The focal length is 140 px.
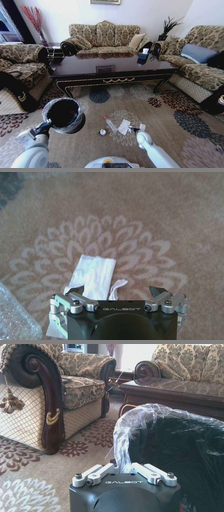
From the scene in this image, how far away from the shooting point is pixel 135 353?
8.453ft

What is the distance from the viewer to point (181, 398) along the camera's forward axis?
0.613 m

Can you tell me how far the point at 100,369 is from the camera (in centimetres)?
133.2

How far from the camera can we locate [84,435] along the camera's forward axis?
1.262 m

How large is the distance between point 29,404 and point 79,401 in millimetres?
333

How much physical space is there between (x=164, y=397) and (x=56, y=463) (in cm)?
74.9

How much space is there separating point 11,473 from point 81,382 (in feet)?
2.479

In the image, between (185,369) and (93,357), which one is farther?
(185,369)

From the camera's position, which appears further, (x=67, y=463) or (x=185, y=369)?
(x=185, y=369)

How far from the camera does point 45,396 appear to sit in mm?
802

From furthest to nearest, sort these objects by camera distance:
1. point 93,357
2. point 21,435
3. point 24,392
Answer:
point 93,357 > point 21,435 > point 24,392

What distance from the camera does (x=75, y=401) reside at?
3.260 ft

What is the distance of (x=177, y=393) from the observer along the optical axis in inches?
23.80

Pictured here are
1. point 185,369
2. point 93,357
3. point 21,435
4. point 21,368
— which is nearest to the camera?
point 21,368

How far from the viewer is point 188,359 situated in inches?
80.74

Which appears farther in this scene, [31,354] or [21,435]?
[21,435]

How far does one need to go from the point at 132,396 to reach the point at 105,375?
0.842 meters

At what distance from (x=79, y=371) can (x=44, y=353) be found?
0.741 metres

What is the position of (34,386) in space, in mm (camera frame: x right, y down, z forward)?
(-410, -228, 728)

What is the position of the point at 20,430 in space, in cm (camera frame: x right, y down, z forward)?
(-59.9, 0.2, 89.3)

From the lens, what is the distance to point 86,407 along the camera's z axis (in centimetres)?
123.1

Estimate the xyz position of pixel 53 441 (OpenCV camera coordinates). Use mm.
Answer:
(-391, 76, 922)

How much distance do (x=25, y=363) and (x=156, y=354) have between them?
2.117 metres
